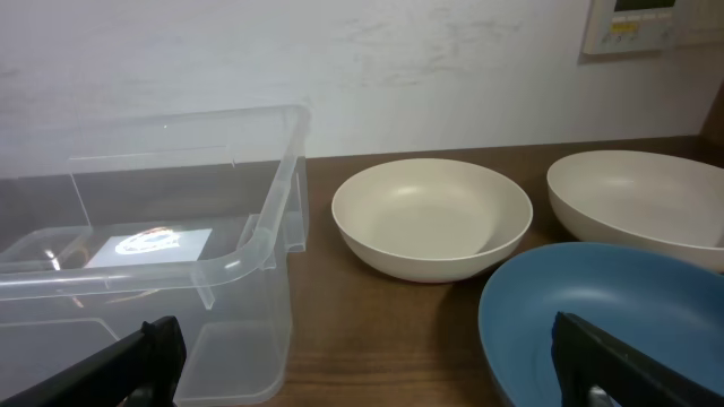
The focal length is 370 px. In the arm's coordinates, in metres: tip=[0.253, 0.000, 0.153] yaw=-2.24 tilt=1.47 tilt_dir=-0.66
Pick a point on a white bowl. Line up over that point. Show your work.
White bowl: at (433, 215)
Spot straight below the gripper: below the image
Gap right in the image ≈ 0.077 m
Gap up in the image ≈ 0.308 m
Image right, in the arm's axes = (cos(yaw), sin(yaw)) = (cos(-2.24), sin(-2.24)) = (-0.620, -0.784)
Image up, in the arm's axes = (-sin(yaw), cos(yaw)) = (0.784, -0.620)
Move = gap right · image right + gap up · image up = 0.077 · (-0.620, -0.784) + 0.308 · (0.784, -0.620) = (0.194, -0.251) m
Target = tip + move = (0.253, 0.000) + (0.194, -0.251) = (0.447, -0.251) m
Length of the move = √(0.194² + (-0.251)²) = 0.317 m
Lined up already (within 0.02 m)? 0.317 ≥ 0.02, so no
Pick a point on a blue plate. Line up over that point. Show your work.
Blue plate: at (641, 294)
Spot straight below the gripper: below the image
Gap right in the image ≈ 0.214 m
Gap up in the image ≈ 0.149 m
Image right, in the arm's axes = (cos(yaw), sin(yaw)) = (cos(-2.24), sin(-2.24)) = (-0.620, -0.784)
Image up, in the arm's axes = (-sin(yaw), cos(yaw)) = (0.784, -0.620)
Move = gap right · image right + gap up · image up = 0.214 · (-0.620, -0.784) + 0.149 · (0.784, -0.620) = (-0.016, -0.260) m
Target = tip + move = (0.253, 0.000) + (-0.016, -0.260) = (0.237, -0.260) m
Length of the move = √((-0.016)² + (-0.260)²) = 0.260 m
Lined up already (within 0.02 m)? 0.260 ≥ 0.02, so no
